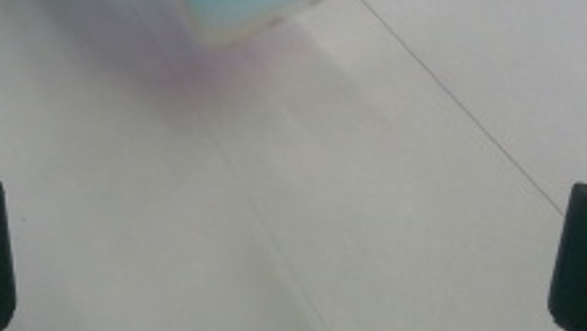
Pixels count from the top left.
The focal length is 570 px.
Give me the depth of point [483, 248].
20.5 cm
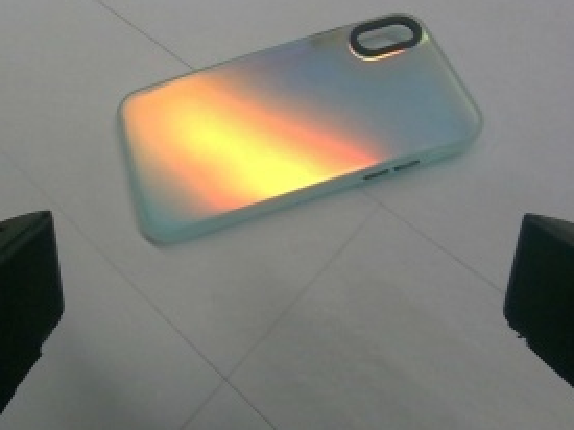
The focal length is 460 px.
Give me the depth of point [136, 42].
22.6 cm
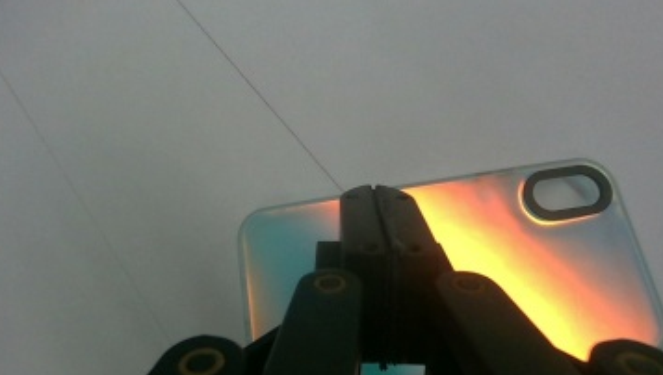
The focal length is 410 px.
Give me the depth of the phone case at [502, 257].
15.6 cm
